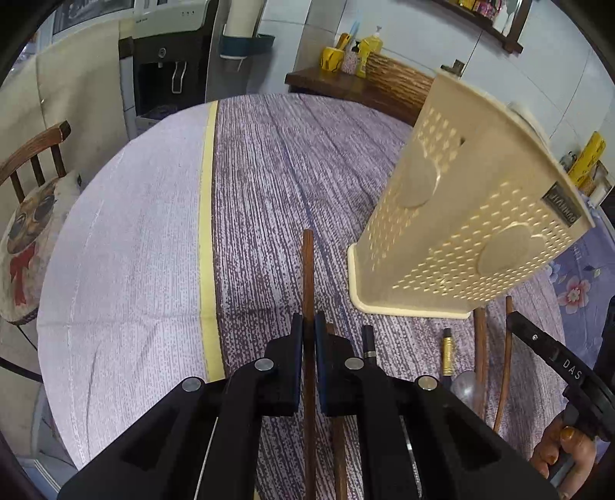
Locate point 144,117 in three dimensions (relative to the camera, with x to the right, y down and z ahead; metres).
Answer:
(-0.560, -0.481, 0.553)

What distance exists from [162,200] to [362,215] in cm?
19.3

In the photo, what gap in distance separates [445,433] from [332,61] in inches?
41.76

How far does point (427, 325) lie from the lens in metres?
0.175

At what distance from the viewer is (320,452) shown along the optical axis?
0.351 feet

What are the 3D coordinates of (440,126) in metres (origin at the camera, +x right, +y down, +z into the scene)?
(0.060, -0.060, 0.083)

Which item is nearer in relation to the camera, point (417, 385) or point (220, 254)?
point (417, 385)

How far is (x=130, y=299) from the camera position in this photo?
5.08 inches

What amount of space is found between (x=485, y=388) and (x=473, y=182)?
199 millimetres

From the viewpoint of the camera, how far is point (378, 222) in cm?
15.2

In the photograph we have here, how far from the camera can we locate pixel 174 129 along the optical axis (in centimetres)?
24.4

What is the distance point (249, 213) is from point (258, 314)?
9.0cm

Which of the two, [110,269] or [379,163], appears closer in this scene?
[110,269]

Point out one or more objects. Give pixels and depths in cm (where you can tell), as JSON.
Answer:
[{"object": "round table", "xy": [154, 230], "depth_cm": 16.3}, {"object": "water dispenser", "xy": [162, 73]}, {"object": "cream utensil holder", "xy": [473, 215], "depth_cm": 8.2}, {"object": "brown chopstick", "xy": [308, 277]}, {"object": "wooden chair", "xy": [33, 153]}, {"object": "purple desk", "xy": [269, 173], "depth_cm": 23.2}]

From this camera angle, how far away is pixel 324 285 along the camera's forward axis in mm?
175

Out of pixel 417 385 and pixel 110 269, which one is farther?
pixel 110 269

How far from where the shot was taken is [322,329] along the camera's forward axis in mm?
104

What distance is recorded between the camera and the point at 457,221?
87mm
